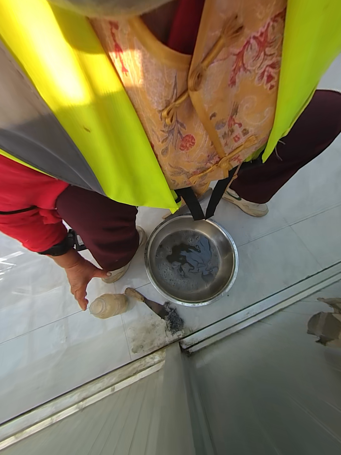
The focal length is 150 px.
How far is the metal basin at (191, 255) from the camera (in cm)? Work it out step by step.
Edge pixels: (144, 260), (238, 260)
Actual size across the view ≈ 37.0 cm
Size in pixels = 238 - 144 = 94 px
Distance = focal length · actual size / size in pixels = 150 · 37.0 / 94 = 59.0 cm
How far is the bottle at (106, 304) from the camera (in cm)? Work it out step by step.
Edge pixels: (89, 311), (128, 299)
Actual size across the view ≈ 12.8 cm
Size in pixels = √((128 - 89)² + (311 - 299)²) = 41 px
Distance = focal length · actual size / size in pixels = 150 · 12.8 / 41 = 46.8 cm
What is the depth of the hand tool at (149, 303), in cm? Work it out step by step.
Edge pixels: (126, 288), (167, 315)
Actual size across the view ≈ 18.1 cm
Size in pixels = √((167 - 126)² + (315 - 288)²) = 49 px
Distance = focal length · actual size / size in pixels = 150 · 18.1 / 49 = 55.4 cm
